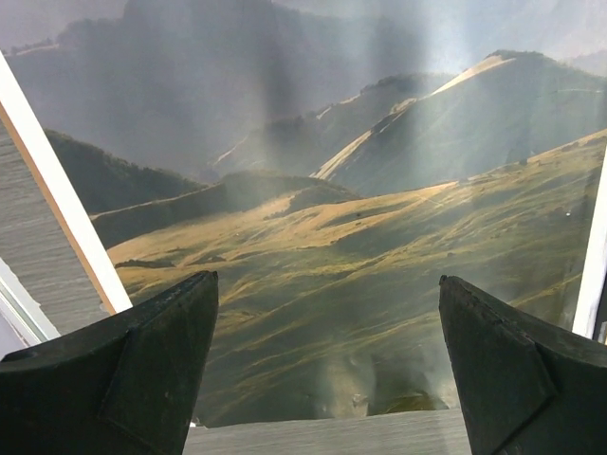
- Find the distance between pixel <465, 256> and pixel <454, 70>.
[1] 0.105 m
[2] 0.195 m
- 1
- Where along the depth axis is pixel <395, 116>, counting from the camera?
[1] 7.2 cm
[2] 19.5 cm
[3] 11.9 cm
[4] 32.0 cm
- 2
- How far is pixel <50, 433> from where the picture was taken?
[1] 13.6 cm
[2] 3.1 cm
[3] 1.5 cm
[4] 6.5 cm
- 4
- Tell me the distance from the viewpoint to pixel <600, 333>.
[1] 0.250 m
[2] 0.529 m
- 1
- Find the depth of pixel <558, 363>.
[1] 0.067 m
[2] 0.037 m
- 1
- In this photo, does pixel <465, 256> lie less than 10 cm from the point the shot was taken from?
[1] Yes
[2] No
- 2
